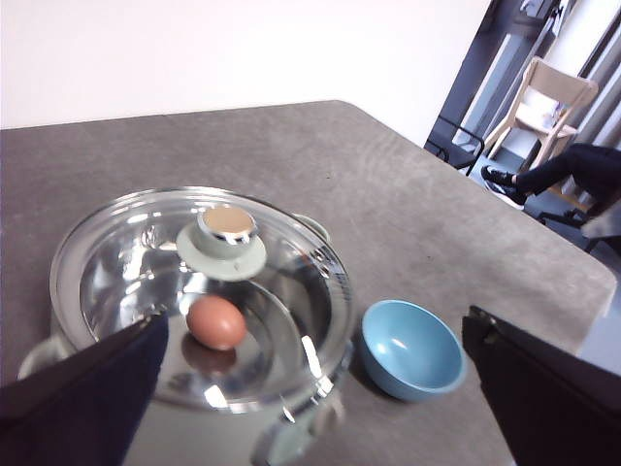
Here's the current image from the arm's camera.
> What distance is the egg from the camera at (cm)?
40.3 cm
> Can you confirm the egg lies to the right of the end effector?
No
